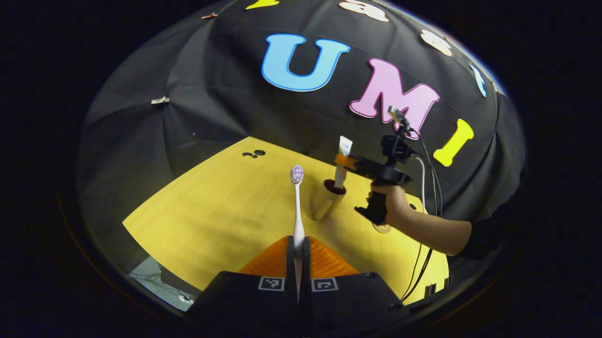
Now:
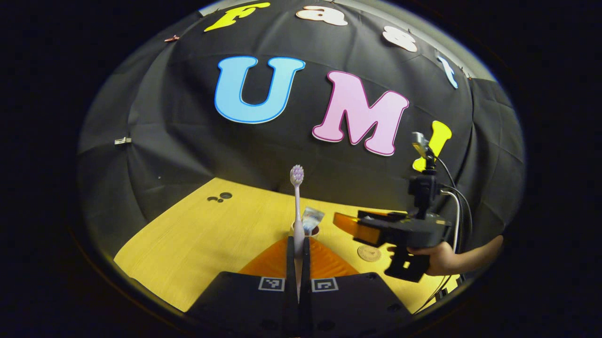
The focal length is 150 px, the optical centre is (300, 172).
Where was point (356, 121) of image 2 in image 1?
[389, 103]
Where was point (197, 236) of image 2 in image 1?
[232, 185]
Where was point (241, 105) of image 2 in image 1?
[288, 74]
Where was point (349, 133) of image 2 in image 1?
[382, 112]
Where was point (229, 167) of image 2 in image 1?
[265, 128]
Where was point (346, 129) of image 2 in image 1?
[380, 109]
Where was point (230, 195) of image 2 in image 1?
[263, 153]
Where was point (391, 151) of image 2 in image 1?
[417, 136]
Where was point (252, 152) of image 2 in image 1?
[291, 117]
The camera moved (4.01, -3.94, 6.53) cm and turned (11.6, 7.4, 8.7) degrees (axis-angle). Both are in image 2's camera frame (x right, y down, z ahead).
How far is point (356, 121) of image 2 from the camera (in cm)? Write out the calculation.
Match in image 1: (389, 103)
Lens distortion: too large to triangulate
Depth by eye ≈ 48.0 cm
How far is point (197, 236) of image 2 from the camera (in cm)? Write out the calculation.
Match in image 1: (232, 185)
Lens distortion: too large to triangulate
Depth by eye ≈ 30.9 cm
